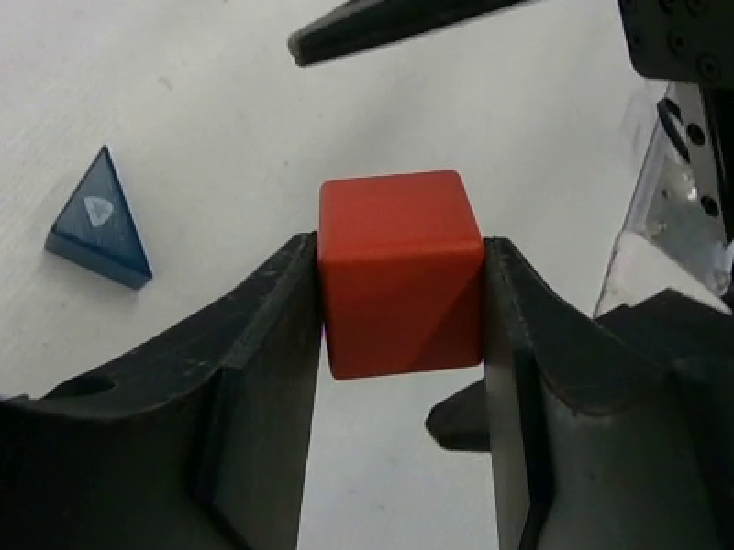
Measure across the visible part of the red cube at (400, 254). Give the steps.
True span ≈ 4.1 cm
Edges: (392, 174), (413, 371)
Span in the image = √((413 − 392)² + (371 − 174)²) = 198 px
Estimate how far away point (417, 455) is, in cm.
33.9
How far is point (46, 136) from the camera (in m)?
0.302
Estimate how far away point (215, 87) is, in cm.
35.1
